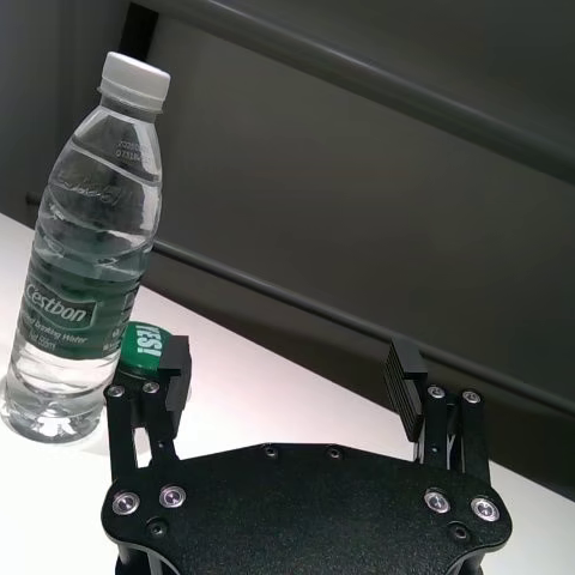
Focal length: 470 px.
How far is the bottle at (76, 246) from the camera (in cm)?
22.7
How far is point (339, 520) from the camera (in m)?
0.10
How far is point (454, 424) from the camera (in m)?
0.14
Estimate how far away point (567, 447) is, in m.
1.01
